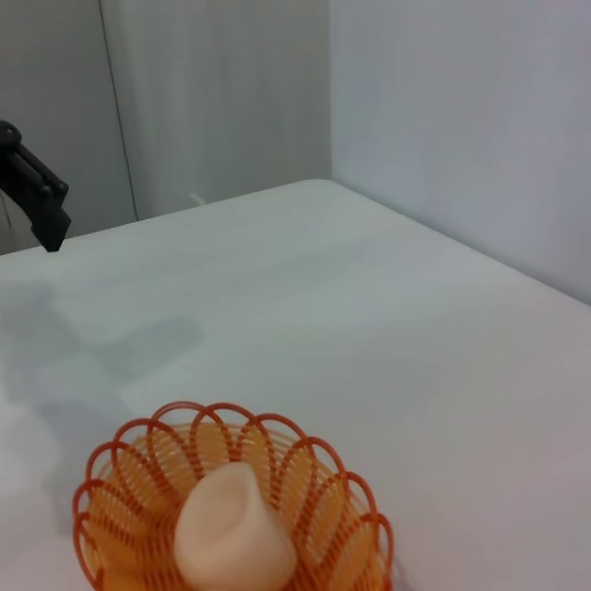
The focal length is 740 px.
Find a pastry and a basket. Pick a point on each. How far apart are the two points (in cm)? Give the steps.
Pastry: at (234, 539), depth ~ 34.5 cm
Basket: at (127, 495), depth ~ 39.6 cm
Gap in the image plane ~ 5.5 cm
Depth gap = 39.6 - 34.5 = 5.1 cm
Distance = sqrt(gap in the image plane**2 + depth gap**2) = sqrt(5.5**2 + 5.1**2) = 7.5 cm
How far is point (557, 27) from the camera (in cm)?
55.4
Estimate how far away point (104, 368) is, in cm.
57.1
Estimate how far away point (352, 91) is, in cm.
80.5
